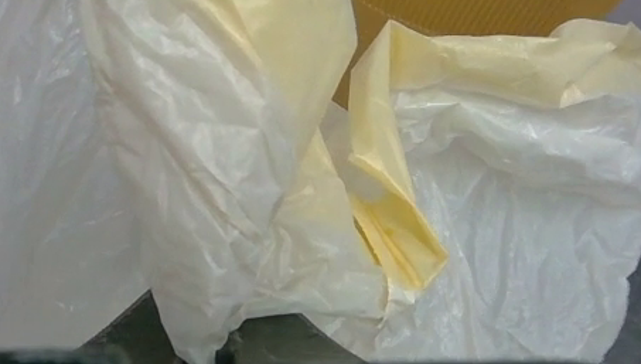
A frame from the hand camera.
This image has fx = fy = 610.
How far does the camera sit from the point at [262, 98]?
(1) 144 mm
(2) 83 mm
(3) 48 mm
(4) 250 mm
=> 2
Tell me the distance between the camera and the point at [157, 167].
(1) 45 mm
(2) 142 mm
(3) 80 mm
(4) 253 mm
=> 3
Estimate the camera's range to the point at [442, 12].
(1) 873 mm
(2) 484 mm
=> 2
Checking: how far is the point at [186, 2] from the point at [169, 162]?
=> 22 mm
